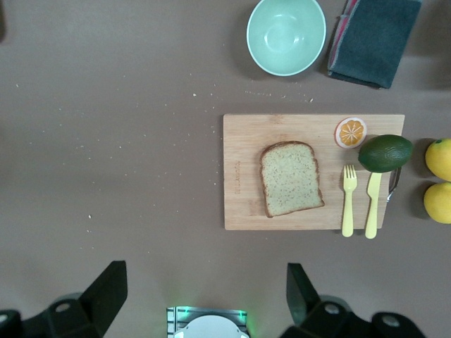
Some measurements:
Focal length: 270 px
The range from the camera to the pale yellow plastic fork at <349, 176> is 20.4 in.
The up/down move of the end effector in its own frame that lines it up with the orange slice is 3.7 in up.
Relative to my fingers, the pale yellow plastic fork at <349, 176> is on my right.
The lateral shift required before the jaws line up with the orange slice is 9.4 in to the right.
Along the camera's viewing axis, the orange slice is 19.4 in out.
